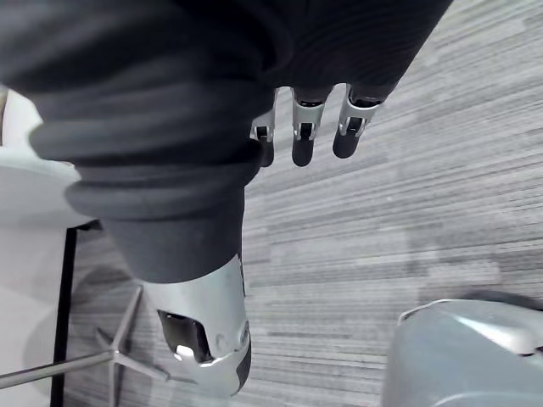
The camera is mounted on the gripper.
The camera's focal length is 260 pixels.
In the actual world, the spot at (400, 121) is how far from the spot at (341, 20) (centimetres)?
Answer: ~65.7 centimetres.
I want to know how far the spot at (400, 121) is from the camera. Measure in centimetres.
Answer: ~61.8 centimetres.
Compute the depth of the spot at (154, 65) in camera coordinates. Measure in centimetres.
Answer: ~4.5 centimetres.
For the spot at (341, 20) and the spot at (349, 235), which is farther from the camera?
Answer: The spot at (349, 235).
